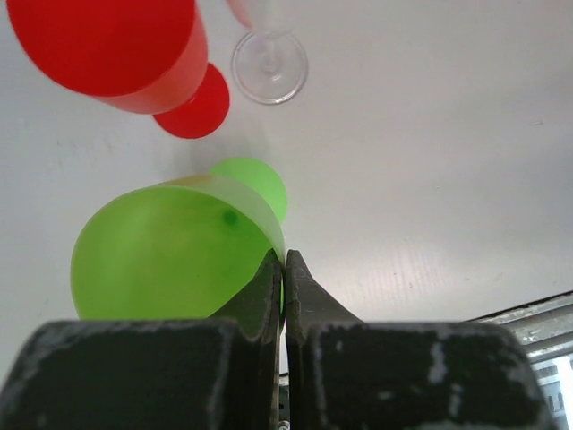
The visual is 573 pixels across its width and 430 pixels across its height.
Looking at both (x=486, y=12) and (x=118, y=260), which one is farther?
(x=486, y=12)

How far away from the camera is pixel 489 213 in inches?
13.70

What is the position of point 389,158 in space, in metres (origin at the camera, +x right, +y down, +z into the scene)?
(0.098, -0.056, 0.338)

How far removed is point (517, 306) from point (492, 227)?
90 millimetres

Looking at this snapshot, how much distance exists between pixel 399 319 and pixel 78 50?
340 mm

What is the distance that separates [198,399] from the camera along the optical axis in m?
0.030

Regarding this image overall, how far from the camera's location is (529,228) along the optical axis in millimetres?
352

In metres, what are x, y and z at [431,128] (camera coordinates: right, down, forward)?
(0.138, -0.085, 0.337)

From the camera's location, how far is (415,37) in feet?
1.078

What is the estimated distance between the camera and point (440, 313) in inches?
13.99

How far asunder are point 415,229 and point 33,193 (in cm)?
36.9

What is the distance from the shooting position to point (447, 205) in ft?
1.132

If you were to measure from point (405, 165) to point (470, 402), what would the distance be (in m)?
0.331

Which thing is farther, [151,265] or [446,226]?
[446,226]

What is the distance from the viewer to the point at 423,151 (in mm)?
339

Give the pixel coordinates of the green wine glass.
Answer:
[161, 260]

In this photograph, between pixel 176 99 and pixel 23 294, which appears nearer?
pixel 176 99

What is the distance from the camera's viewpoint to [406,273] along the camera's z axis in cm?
35.0
